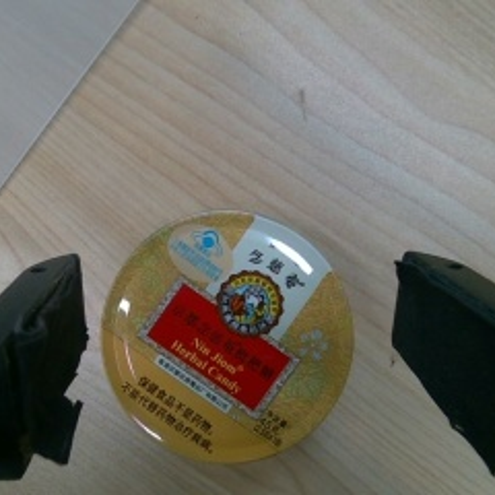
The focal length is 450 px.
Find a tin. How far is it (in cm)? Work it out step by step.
Position in the image: (229, 335)
Edges: (104, 336), (351, 336)
Size in the image = 351 - 104 = 247 px
Actual size ~ 6.8 cm
Depth = focal length * actual size / size in the image = 450 * 6.8 / 247 = 12.4 cm
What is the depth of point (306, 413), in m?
0.122
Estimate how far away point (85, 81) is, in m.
0.145
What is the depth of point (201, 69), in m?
0.145
